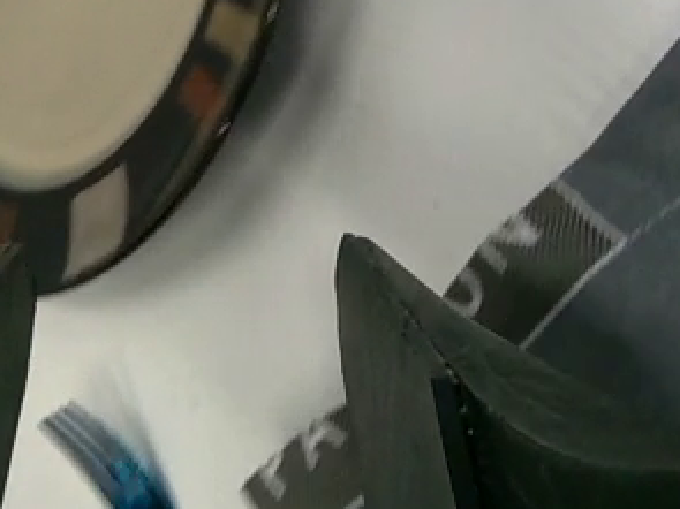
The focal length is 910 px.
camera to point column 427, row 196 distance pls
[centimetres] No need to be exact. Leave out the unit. 20
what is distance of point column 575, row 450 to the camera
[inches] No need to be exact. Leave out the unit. 3
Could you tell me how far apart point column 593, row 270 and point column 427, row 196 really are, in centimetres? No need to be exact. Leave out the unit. 4
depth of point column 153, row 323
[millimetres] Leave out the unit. 251
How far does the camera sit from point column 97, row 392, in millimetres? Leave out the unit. 268
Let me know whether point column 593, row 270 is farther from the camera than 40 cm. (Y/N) N.
